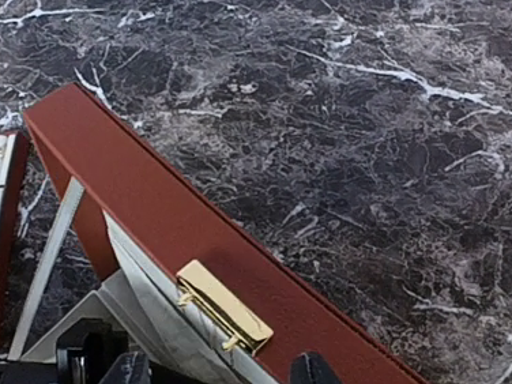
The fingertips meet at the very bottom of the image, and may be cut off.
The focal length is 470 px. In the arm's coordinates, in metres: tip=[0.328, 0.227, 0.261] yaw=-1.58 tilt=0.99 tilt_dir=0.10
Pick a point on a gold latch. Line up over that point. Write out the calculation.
Gold latch: at (200, 289)
Where the gripper would land: (278, 382)
Error right in the image ≈ -0.010 m
Error up in the image ≈ 0.027 m
Image right, in the arm's axes = (cos(yaw), sin(yaw)) = (cos(-1.58), sin(-1.58)) = (-0.009, -1.000)
Image up, in the arm's axes = (-sin(yaw), cos(yaw)) = (1.000, -0.009)
Move = error right · image right + error up · image up = -0.010 · (-0.009, -1.000) + 0.027 · (1.000, -0.009) = (0.027, 0.010) m
Target = tip + move = (0.328, 0.227) + (0.027, 0.010) = (0.355, 0.237) m
Distance to move = √(0.027² + 0.010²) = 0.029 m
Already lined up (within 0.02 m)? 0.029 ≥ 0.02, so no
